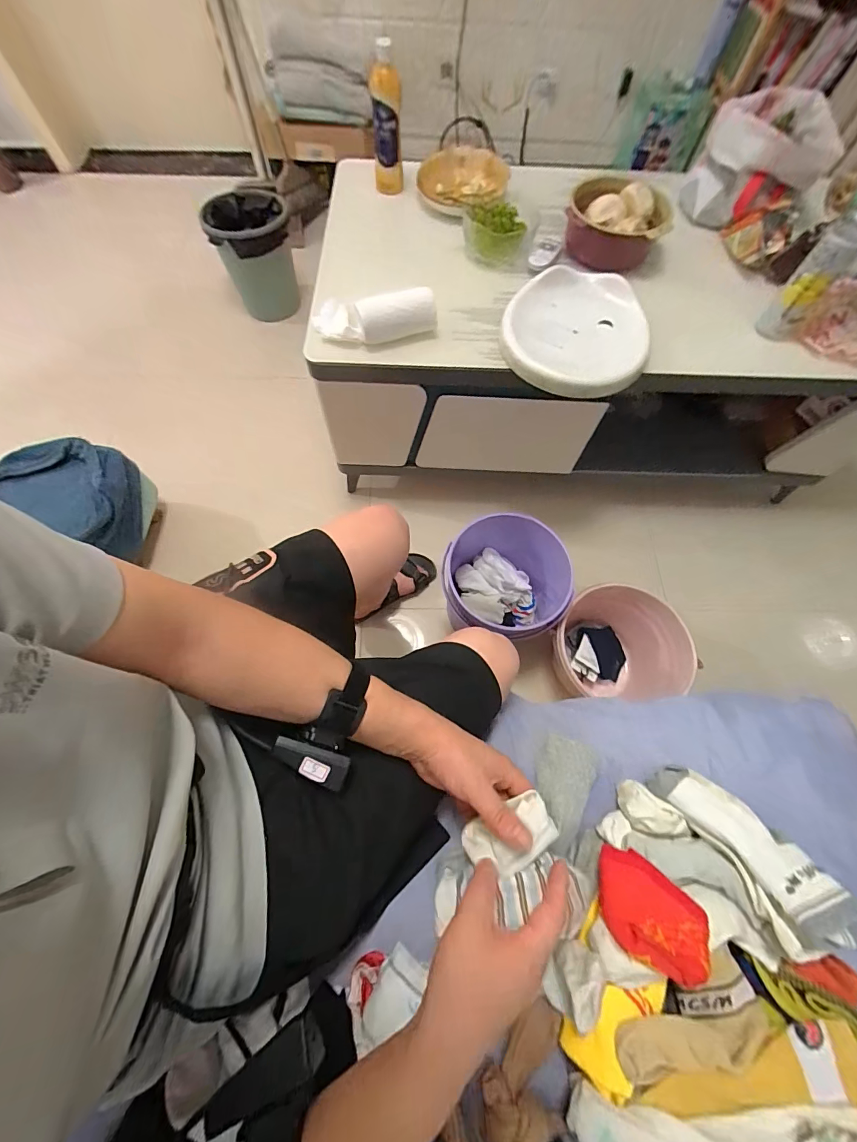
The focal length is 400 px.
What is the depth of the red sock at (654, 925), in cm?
36.2
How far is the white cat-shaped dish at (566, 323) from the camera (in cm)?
74.5
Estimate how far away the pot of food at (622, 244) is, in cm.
84.1
